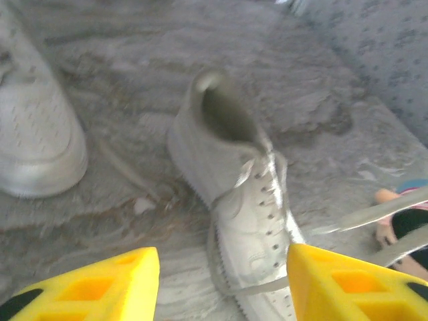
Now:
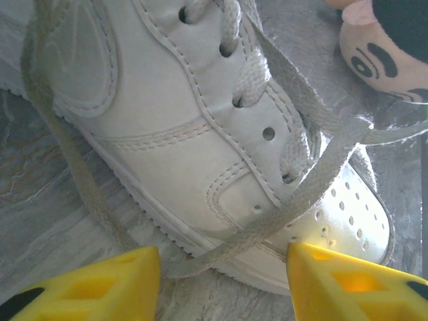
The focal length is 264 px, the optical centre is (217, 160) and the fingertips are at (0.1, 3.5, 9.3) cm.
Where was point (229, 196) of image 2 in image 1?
[255, 263]
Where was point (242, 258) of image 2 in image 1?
[252, 298]
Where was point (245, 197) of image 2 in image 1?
[261, 265]
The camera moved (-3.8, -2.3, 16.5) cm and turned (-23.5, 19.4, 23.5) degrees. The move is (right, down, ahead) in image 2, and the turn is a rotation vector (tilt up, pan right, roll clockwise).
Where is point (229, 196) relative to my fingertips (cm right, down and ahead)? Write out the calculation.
In image 1: (255, 263)
Lens distortion: small
With the camera's turn undone = (255, 263) rotated by (23.5, -19.4, -23.5) degrees = (180, 148)
Parallax in x = 180 - 229 = -49 px
Pixels from centre = 180 - 217 = -37 px
Depth = (focal length × move right - pixels from centre × move ahead) / parallax = (264 × (-3.8) - (-37) × 16.5) / (-49) = (-1003.2 - (-610.5)) / (-49) = -392.7 / (-49) = 8.0 cm
Right of the camera = (x - centre x) × depth / focal length = (229 - 217) × 8.0 / 264 = 0.4 cm
Down from the camera = (y - centre y) × depth / focal length = (196 - 160) × 8.0 / 264 = 1.1 cm
Offset = (right, down, depth) - fingertips = (0.4, 1.1, 8.0) - (0.1, 3.5, 9.3) = (0.3, -2.4, -1.3) cm
Between the fingers? no
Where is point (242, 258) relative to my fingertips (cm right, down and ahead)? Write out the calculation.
In image 1: (252, 298)
Lens distortion: small
With the camera's turn undone = (252, 298) rotated by (23.5, -19.4, -23.5) degrees = (190, 175)
Parallax in y = 175 - 258 = -83 px
Pixels from centre = 175 - 160 = 15 px
Depth = (focal length × move down - pixels from centre × move ahead) / parallax = (264 × (-2.3) - 15 × 16.5) / (-83) = (-607.2 - 247.5) / (-83) = -854.7 / (-83) = 10.3 cm
Right of the camera = (x - centre x) × depth / focal length = (242 - 217) × 10.3 / 264 = 1.0 cm
Down from the camera = (y - centre y) × depth / focal length = (258 - 160) × 10.3 / 264 = 3.8 cm
Offset = (right, down, depth) - fingertips = (1.0, 3.8, 10.3) - (0.1, 3.5, 9.3) = (0.9, 0.3, 1.0) cm
Between the fingers? maybe
